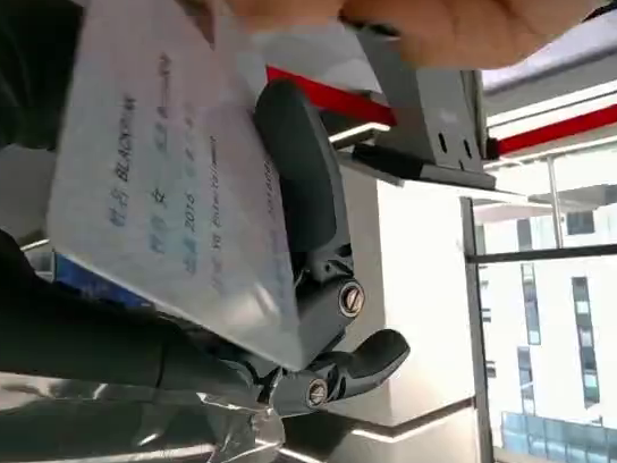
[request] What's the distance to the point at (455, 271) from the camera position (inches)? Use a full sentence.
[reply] The camera is separated from the point at (455, 271) by 159.7 inches.
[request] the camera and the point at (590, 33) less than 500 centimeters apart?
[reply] Yep
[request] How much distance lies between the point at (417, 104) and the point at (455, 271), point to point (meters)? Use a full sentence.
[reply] The estimated distance from the point at (455, 271) to the point at (417, 104) is 3.126 meters.
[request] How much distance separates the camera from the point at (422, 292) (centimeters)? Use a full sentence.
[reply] The point at (422, 292) lies at roughly 366.8 centimeters from the camera.
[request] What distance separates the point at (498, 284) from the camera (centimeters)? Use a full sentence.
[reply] The point at (498, 284) lies at roughly 412.1 centimeters from the camera.
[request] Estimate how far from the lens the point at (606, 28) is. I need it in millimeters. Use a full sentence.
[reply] Along the camera's viewing axis, the point at (606, 28) is 2674 millimeters out.
